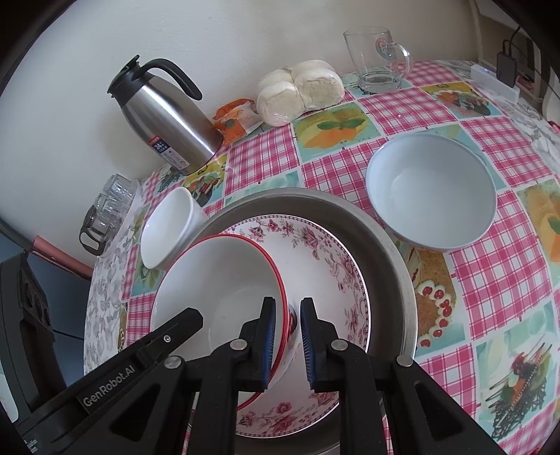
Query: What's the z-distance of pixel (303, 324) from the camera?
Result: Approximately 10 centimetres.
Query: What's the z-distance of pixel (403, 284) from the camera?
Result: Approximately 11 centimetres.
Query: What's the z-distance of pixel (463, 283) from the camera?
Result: Approximately 14 centimetres.
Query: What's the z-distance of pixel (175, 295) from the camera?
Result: Approximately 15 centimetres.
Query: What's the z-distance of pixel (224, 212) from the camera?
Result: Approximately 21 centimetres.
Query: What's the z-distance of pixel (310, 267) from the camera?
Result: Approximately 17 centimetres.
